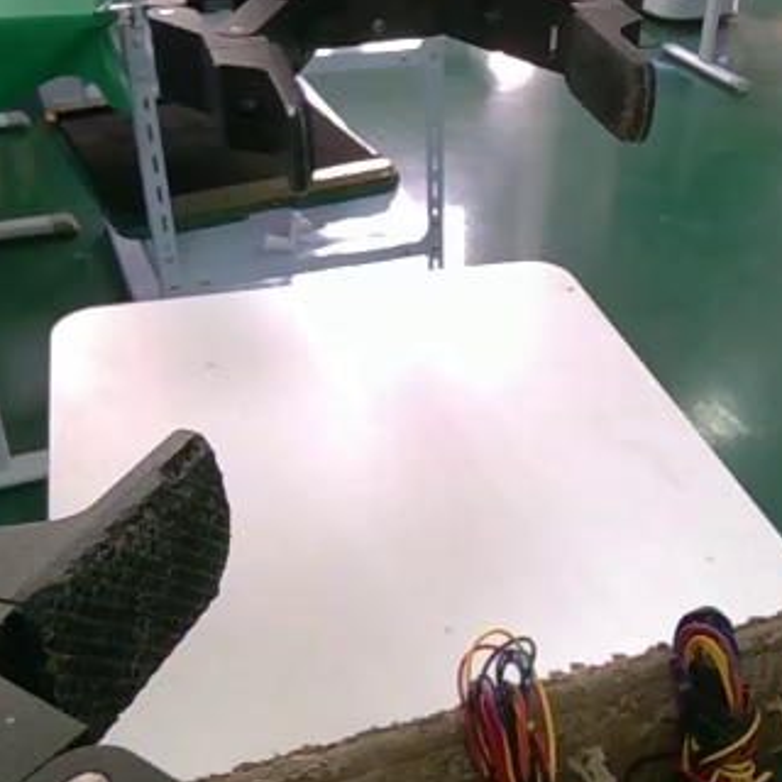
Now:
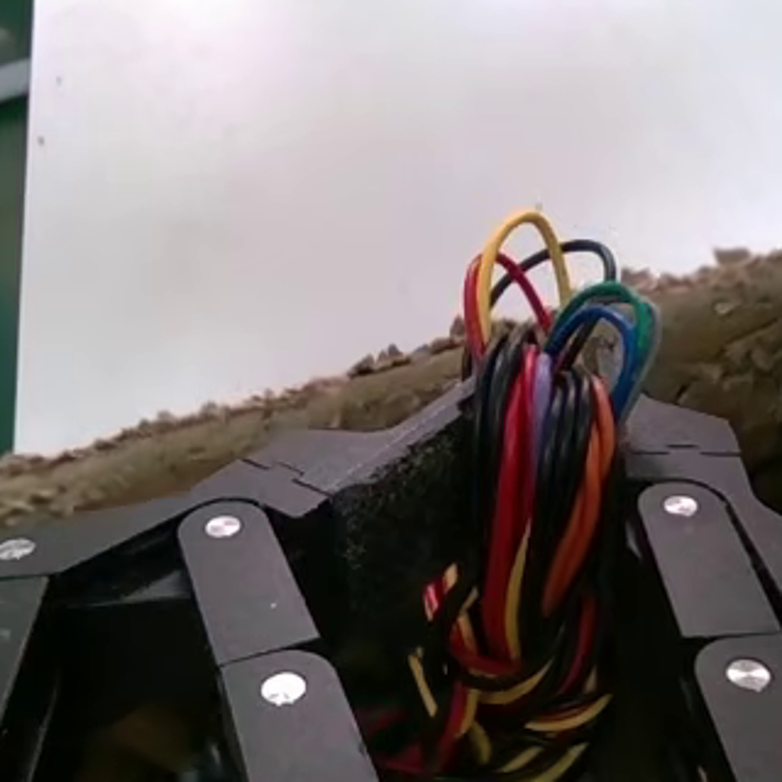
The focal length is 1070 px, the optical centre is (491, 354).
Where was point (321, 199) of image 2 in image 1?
[283, 618]
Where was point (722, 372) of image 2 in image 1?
[617, 711]
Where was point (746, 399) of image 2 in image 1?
[627, 726]
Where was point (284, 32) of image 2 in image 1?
[248, 490]
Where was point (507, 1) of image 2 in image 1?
[415, 475]
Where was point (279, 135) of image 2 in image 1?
[248, 568]
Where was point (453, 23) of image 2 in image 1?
[376, 489]
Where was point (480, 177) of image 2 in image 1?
[402, 605]
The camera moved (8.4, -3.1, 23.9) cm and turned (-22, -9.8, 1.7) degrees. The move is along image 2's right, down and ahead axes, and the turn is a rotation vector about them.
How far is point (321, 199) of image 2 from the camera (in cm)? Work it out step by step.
Same point in image 1: (283, 618)
Lens distortion: small
Without the rotation = (283, 618) rotated by (22, 9.8, -1.7) degrees = (474, 202)
Shift in x = 474 - 321 = 153 px
Pixels from centre = 474 - 491 = -17 px
Depth = (focal length · move right - pixels from centre · move ahead) / shift = (1070 · 8.4 - (-17) · 23.9) / 153 = (8988 - (-406.3)) / 153 = 9394.3 / 153 = 61.4 cm
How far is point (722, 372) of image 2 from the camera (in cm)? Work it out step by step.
Same point in image 1: (617, 711)
Lens distortion: small
Without the rotation = (617, 711) rotated by (22, 9.8, -1.7) degrees = (804, 285)
Shift in y = 285 - 372 = -87 px
Pixels from centre = 285 - 354 = -69 px
Depth = (focal length · move down - pixels from centre · move ahead) / shift = (1070 · (-3.1) - (-69) · 23.9) / (-87) = (-3317 - (-1649.1)) / (-87) = -1667.9 / (-87) = 19.2 cm
